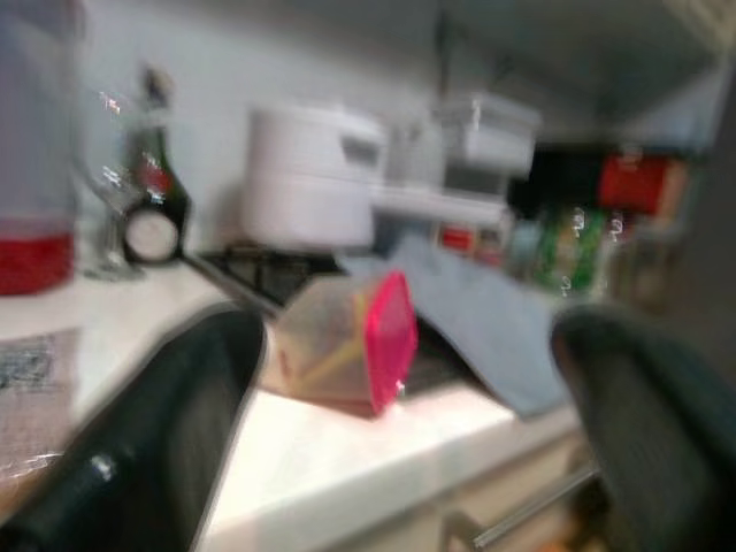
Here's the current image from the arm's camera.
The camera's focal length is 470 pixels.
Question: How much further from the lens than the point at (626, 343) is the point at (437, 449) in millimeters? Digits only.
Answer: 202

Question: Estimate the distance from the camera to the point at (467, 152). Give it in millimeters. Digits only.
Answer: 912

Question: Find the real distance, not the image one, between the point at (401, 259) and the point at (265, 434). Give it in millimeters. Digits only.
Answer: 332

